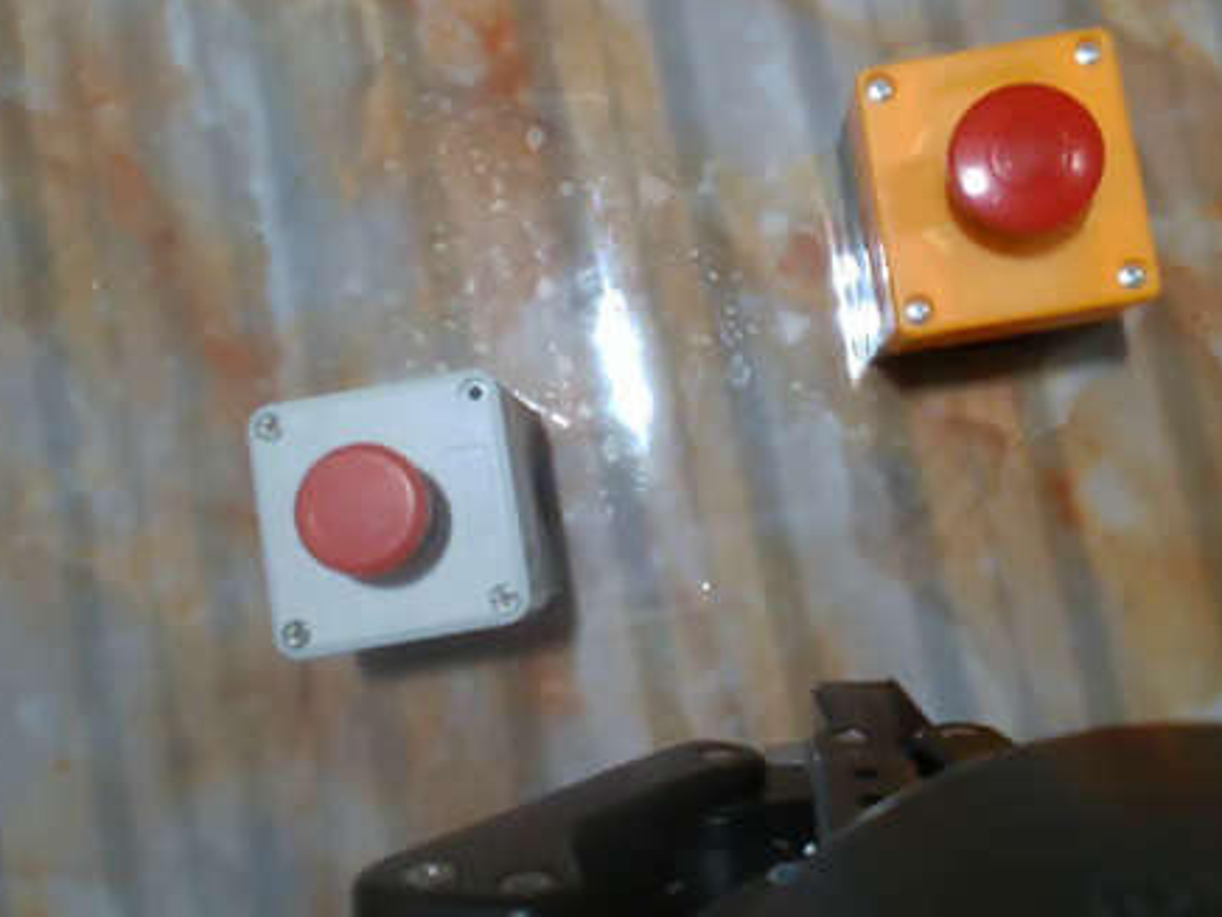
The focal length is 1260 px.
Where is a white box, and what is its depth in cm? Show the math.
Pixel: (447, 422)
Edge pixels: (383, 388), (423, 637)
Apparent size = √((423 - 383)² + (637 - 388)²) = 252 px
Physical size ≈ 6.9 cm
Depth = focal length · physical size / apparent size = 1260 · 6.9 / 252 = 34.5 cm
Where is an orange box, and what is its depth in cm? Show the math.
Pixel: (1007, 231)
Edge pixels: (973, 52), (1022, 331)
Apparent size = √((1022 - 973)² + (331 - 52)²) = 283 px
Physical size ≈ 7.9 cm
Depth = focal length · physical size / apparent size = 1260 · 7.9 / 283 = 35.2 cm
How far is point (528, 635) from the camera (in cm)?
41.2
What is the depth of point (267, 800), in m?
0.411
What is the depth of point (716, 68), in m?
0.427
